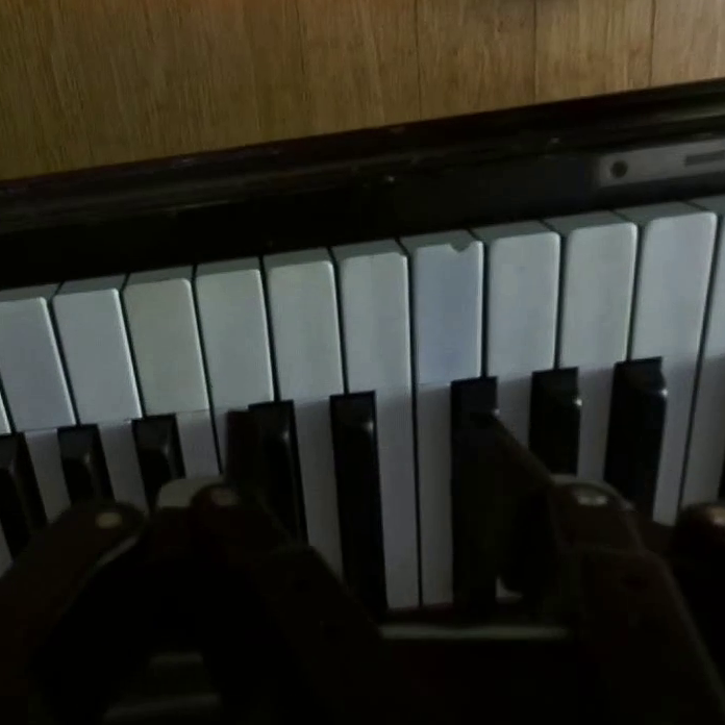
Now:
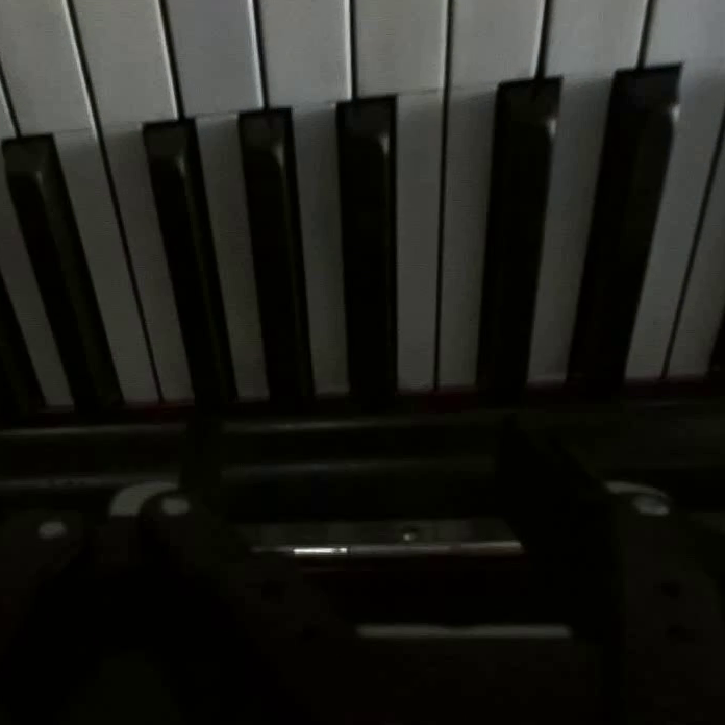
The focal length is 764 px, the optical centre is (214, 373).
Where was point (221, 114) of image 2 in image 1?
[47, 428]
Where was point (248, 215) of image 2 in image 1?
[70, 503]
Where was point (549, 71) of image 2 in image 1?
[282, 399]
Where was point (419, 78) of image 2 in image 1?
[189, 404]
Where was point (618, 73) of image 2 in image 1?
[330, 399]
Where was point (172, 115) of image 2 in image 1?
[6, 430]
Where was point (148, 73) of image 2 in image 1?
out of view
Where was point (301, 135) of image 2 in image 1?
[107, 444]
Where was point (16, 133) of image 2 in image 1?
out of view
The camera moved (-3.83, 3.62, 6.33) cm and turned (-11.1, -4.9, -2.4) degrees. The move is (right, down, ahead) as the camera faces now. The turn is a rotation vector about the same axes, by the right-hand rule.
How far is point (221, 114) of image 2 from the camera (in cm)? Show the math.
In image 1: (47, 428)
Lens distortion: small
Without the rotation = (47, 428) rotated by (11.1, 4.9, 2.4) degrees = (115, 274)
Shift in y = 274 - 114 = 160 px
Pixels from centre = 274 - 373 = -99 px
Depth = (focal length × move down - pixels from centre × move ahead) / shift = (764 × 3.62 - (-99) × 6.33) / 160 = (2765.68 - (-626.67)) / 160 = 3392.35 / 160 = 21.2 cm
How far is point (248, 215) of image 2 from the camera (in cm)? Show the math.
In image 1: (70, 503)
Lens distortion: small
Without the rotation = (70, 503) rotated by (11.1, 4.9, 2.4) degrees = (136, 348)
Shift in y = 348 - 215 = 133 px
Pixels from centre = 348 - 373 = -25 px
Depth = (focal length × move down - pixels from centre × move ahead) / shift = (764 × 3.62 - (-25) × 6.33) / 133 = (2765.68 - (-158.25)) / 133 = 2923.93 / 133 = 22.0 cm
